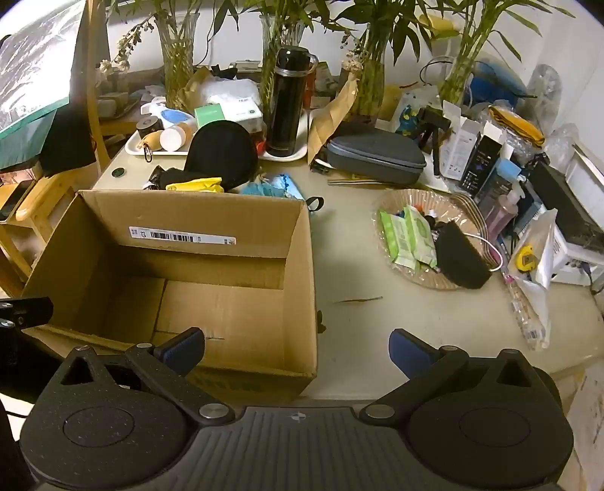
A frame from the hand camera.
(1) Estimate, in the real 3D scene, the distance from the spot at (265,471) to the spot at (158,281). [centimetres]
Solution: 38.6 centimetres
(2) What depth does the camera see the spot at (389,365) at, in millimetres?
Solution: 357 millimetres
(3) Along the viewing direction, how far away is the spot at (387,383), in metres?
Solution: 0.340 metres
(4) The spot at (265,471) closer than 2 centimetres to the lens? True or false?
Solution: False
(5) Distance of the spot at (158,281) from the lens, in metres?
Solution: 0.372 metres
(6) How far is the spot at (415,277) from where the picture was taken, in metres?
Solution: 0.437 metres
